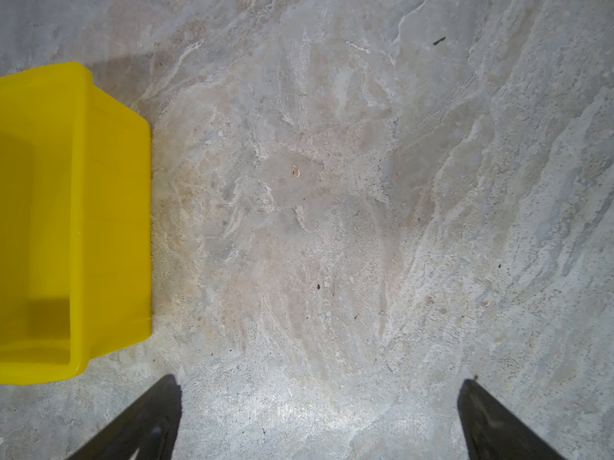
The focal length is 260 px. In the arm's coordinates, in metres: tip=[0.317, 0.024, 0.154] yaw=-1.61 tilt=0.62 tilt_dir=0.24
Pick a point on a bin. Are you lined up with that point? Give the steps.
Bin: at (113, 222)
Going straight down, the gripper lands at: (355, 322)
Gap right in the picture: about -0.213 m
Gap up in the picture: about 0.085 m
Picture right, in the arm's axes = (cos(yaw), sin(yaw)) = (cos(-1.61), sin(-1.61)) = (-0.039, -0.999)
Picture up, in the arm's axes = (-sin(yaw), cos(yaw)) = (0.999, -0.039)
Move = gap right * picture right + gap up * picture up = -0.213 * (-0.039, -0.999) + 0.085 * (0.999, -0.039) = (0.093, 0.209) m
Goal = tip + move = (0.317, 0.024) + (0.093, 0.209) = (0.410, 0.233) m
Length of the move = sqrt(0.093^2 + 0.209^2) = 0.229 m
Lined up (within 0.02 m)? 0.229 >= 0.02, so no
